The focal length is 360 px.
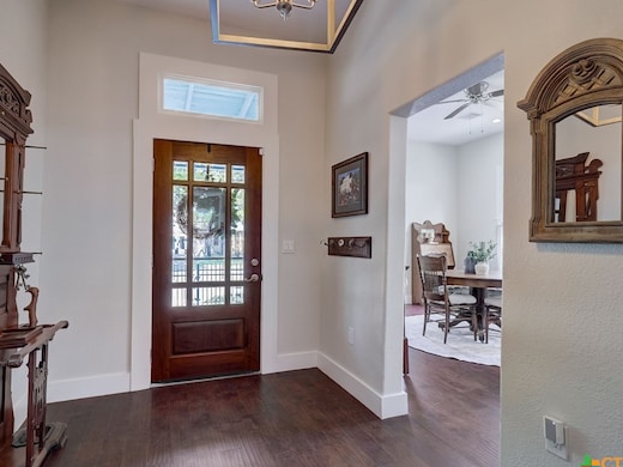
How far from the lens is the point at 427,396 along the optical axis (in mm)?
2881

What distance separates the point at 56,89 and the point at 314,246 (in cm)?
244

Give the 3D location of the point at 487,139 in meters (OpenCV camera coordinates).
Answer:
(3.09, -1.66, 6.56)

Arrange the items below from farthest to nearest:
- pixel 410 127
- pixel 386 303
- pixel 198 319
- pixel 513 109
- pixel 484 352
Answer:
pixel 410 127 > pixel 484 352 > pixel 198 319 > pixel 386 303 > pixel 513 109

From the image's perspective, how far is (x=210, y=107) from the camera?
3.20 metres

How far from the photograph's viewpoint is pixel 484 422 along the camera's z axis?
249cm

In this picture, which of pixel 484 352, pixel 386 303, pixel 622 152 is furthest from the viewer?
pixel 484 352

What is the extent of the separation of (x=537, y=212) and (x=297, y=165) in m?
2.27

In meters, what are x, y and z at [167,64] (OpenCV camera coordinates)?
(-1.21, -1.41, 2.99)

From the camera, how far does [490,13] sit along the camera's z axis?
1.77 meters

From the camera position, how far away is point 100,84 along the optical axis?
280 centimetres

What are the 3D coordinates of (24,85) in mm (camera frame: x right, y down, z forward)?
(-1847, -951, 2273)

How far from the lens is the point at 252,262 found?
3.27m

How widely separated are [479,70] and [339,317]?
2117 mm

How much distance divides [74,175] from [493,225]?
243 inches

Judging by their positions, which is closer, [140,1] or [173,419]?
[173,419]

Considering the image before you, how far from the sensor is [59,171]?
2668mm

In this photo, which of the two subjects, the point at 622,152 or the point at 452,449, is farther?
the point at 452,449

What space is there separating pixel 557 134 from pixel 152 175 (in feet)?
8.84

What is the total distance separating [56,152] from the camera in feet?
8.73

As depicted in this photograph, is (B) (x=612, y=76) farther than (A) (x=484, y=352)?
No

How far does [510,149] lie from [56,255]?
119 inches

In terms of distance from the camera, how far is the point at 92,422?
2.36m
